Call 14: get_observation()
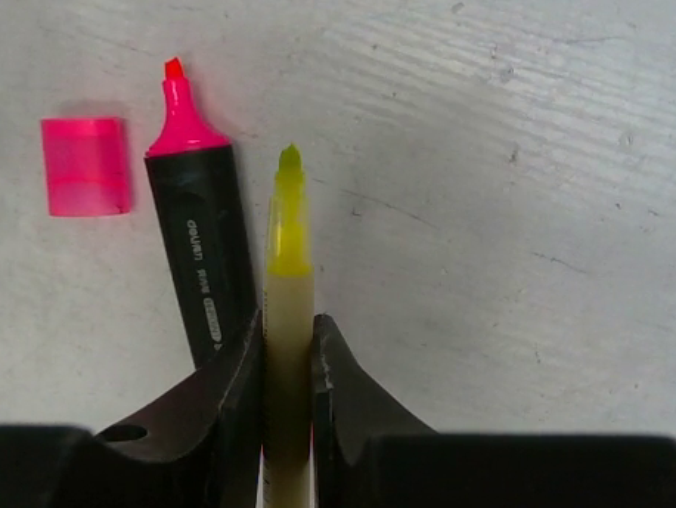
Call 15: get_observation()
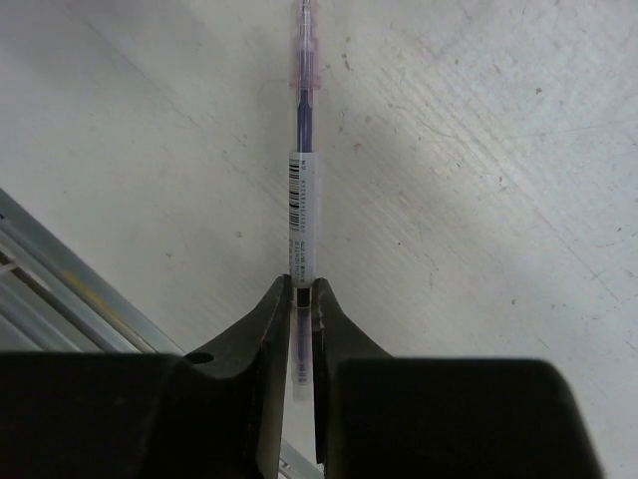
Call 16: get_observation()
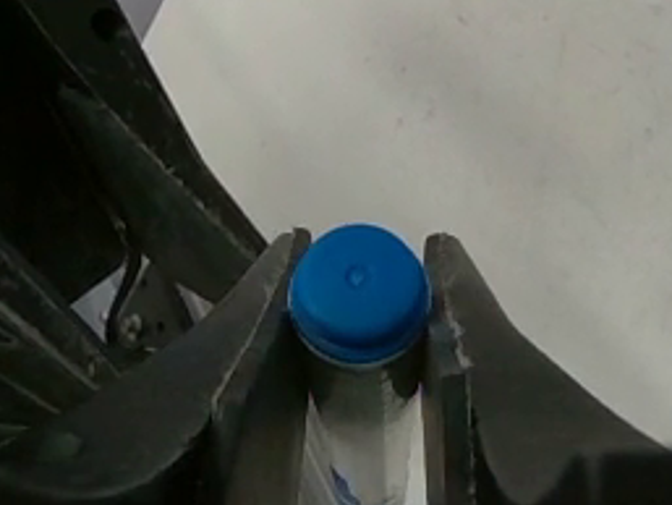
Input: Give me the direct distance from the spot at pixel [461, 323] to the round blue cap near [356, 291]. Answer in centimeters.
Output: 1.2 centimeters
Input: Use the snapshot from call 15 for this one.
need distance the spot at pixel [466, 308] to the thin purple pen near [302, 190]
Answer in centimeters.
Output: 9.3 centimeters
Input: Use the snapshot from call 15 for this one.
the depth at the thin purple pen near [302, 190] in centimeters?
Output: 13.8 centimeters
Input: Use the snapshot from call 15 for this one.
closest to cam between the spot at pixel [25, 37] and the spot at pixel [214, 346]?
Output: the spot at pixel [214, 346]
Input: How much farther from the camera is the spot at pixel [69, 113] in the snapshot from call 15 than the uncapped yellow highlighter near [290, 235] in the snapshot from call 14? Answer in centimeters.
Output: 5.7 centimeters
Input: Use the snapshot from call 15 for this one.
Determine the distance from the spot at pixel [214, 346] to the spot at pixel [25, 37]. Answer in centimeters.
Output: 17.9 centimeters
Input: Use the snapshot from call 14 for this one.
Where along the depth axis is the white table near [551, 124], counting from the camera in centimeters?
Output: 16.3 centimeters
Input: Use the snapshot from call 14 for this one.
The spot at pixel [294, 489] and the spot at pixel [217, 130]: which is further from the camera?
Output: the spot at pixel [217, 130]
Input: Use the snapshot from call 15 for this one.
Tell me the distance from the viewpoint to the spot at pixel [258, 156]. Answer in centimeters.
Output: 16.9 centimeters
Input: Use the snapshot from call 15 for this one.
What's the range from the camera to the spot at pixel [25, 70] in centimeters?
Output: 17.5 centimeters
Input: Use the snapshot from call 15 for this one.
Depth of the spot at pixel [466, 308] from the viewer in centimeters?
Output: 17.3 centimeters
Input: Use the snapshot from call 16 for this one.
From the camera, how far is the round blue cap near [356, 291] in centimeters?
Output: 11.1 centimeters
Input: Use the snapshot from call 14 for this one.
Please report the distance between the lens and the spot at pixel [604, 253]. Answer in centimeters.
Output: 16.8 centimeters
